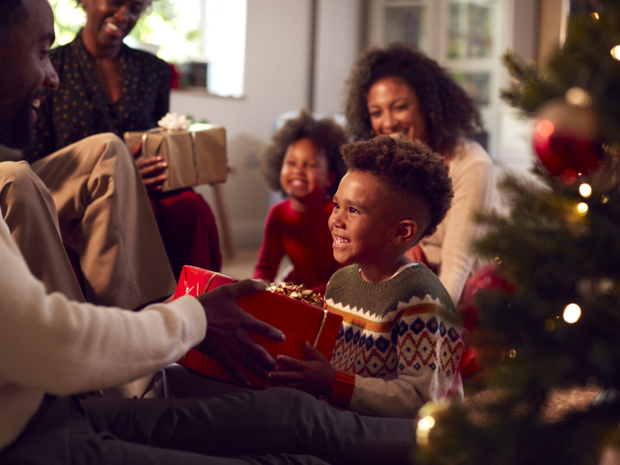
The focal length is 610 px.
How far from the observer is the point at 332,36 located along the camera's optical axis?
4.68 m

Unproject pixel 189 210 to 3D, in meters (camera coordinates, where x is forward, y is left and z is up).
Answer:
(1.84, 0.37, 0.07)

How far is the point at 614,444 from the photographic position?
1.73 feet

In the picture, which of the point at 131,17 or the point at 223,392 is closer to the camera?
the point at 223,392

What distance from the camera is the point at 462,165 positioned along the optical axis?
69.4 inches

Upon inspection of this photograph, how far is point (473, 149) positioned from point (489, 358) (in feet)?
4.36

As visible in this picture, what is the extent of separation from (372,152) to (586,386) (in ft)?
2.11

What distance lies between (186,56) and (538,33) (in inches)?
102

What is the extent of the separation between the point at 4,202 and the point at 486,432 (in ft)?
3.60

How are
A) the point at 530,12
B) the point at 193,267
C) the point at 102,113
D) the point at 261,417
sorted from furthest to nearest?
1. the point at 530,12
2. the point at 102,113
3. the point at 193,267
4. the point at 261,417

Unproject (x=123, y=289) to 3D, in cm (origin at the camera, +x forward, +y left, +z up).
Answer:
(153, 47, -14)

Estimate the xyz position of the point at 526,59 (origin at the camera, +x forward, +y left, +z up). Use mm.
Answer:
(4310, -1543, 1234)

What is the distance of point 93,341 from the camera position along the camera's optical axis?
651 millimetres

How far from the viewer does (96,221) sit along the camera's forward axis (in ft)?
5.05

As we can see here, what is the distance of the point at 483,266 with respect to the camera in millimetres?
914

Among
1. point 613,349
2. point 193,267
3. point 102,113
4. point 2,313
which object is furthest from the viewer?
point 102,113

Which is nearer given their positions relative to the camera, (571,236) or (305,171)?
(571,236)

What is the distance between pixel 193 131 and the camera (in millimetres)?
1872

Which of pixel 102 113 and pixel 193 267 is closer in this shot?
pixel 193 267

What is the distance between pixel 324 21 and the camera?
4.58 meters

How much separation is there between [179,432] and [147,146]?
1118 millimetres

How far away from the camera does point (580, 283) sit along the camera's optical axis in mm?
569

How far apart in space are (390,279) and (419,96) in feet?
2.95
